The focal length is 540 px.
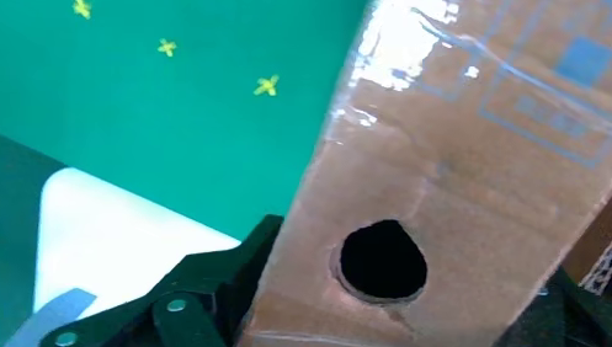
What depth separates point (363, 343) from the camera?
11.7cm

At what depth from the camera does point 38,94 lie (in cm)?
41.2

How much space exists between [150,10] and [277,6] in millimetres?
85

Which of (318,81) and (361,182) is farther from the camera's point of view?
(318,81)

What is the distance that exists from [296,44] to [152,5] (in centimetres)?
9.6

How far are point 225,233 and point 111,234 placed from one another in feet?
0.36

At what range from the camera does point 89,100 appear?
15.86 inches

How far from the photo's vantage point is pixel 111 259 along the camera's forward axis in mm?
481

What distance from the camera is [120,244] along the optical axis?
1.541 feet

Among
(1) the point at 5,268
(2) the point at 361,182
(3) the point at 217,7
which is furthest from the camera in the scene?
(1) the point at 5,268

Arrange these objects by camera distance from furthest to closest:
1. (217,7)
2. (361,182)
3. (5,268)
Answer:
(5,268) > (217,7) > (361,182)

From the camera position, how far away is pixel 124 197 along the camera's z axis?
0.44m

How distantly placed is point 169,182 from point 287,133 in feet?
0.36

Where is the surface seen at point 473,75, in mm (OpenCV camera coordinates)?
(29, -17, 91)

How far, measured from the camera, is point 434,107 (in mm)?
94

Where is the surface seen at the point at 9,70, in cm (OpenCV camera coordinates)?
(-21.6, -7.4, 40.9)

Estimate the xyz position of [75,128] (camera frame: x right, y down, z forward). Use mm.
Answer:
(-173, -33, 419)

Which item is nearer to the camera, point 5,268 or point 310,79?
point 310,79

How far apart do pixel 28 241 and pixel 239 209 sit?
0.736 feet

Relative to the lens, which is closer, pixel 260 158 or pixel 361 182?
pixel 361 182

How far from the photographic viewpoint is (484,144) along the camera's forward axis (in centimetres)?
9.5

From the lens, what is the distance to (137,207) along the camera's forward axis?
0.45m

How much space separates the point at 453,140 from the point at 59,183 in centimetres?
42.6
